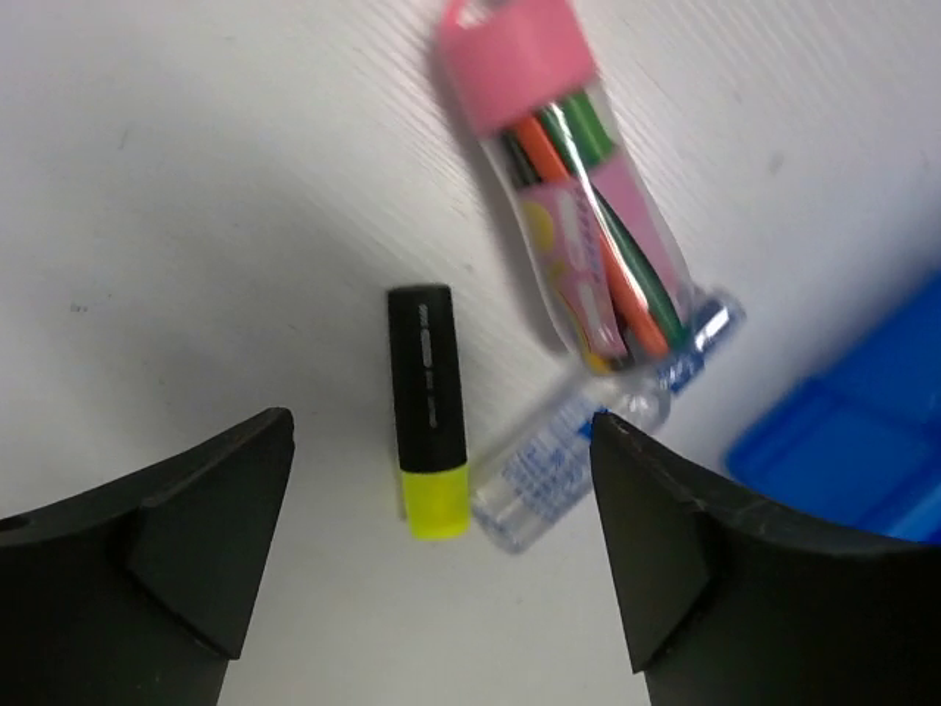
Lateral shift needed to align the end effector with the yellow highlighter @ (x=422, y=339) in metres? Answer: 0.009 metres left
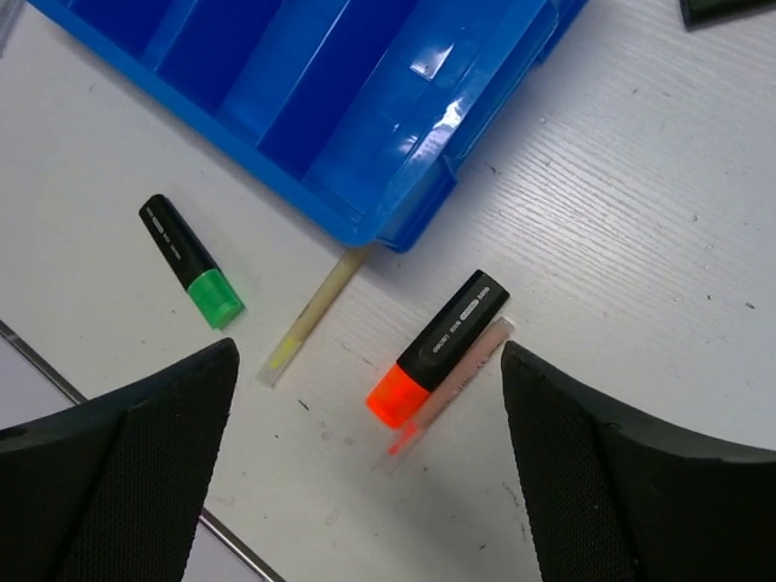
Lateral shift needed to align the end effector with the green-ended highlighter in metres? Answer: 0.126 metres left
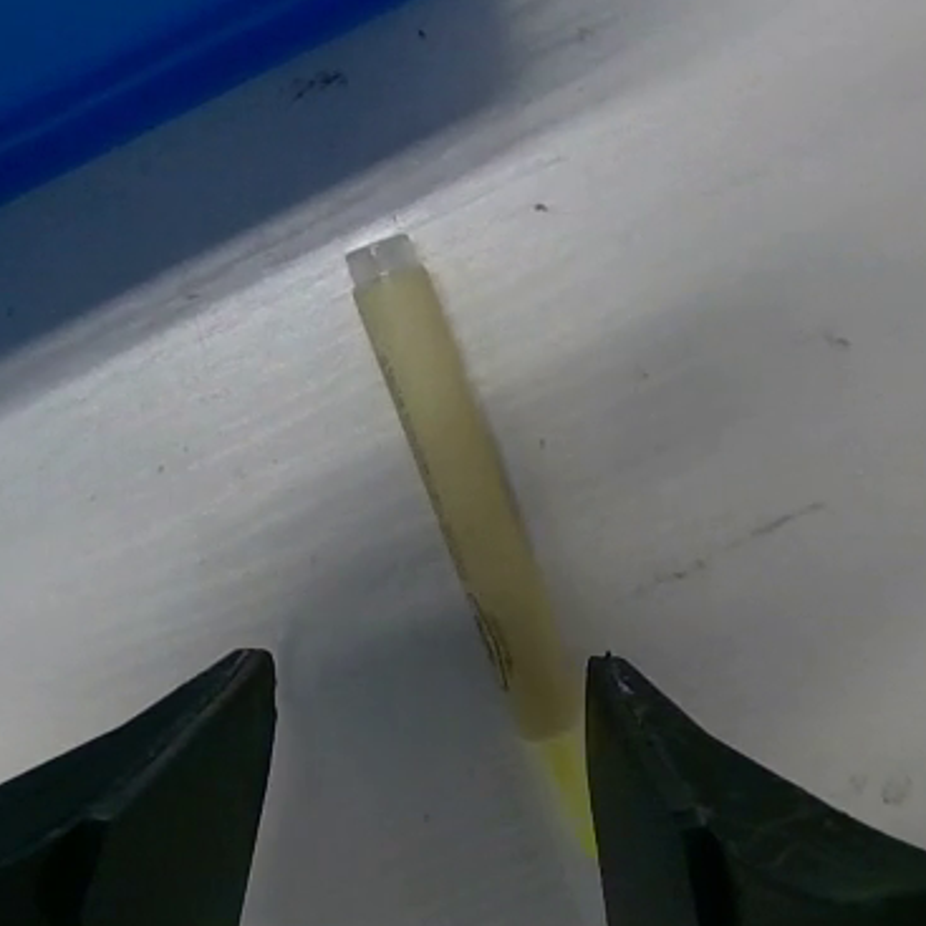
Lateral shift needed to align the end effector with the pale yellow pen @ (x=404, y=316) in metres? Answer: 0.003 metres left
